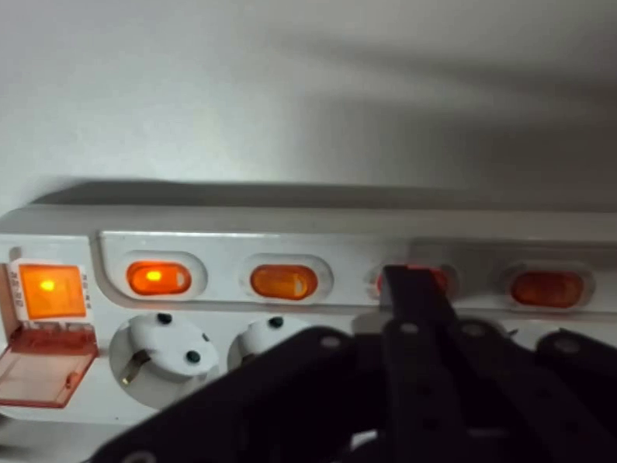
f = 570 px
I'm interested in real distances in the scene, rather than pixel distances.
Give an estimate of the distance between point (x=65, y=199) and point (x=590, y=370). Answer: Approximately 18.9 cm.
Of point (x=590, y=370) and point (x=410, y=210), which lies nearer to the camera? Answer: Point (x=590, y=370).
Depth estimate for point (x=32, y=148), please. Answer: Approximately 21.5 cm.
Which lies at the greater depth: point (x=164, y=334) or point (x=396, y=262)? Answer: Point (x=164, y=334).
